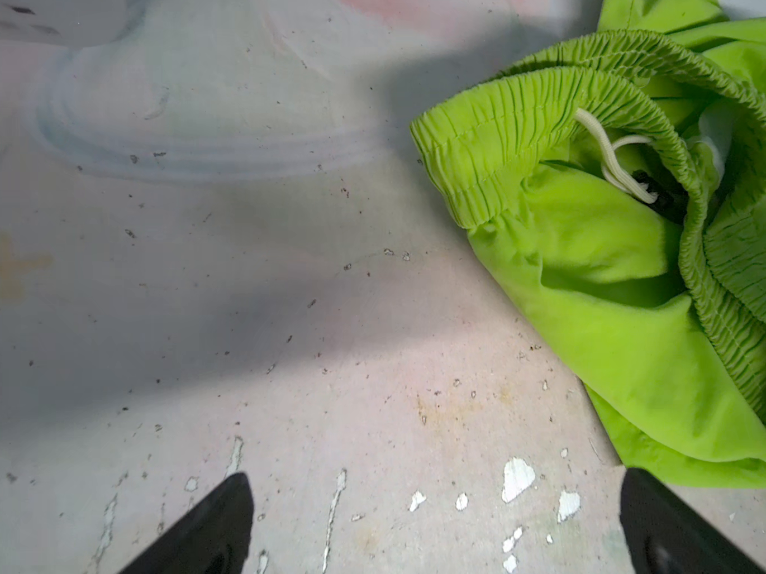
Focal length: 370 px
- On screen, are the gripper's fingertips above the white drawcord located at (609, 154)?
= no
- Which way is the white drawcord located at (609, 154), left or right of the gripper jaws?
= right
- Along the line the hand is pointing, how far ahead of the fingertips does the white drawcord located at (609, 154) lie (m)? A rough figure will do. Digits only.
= 0.13
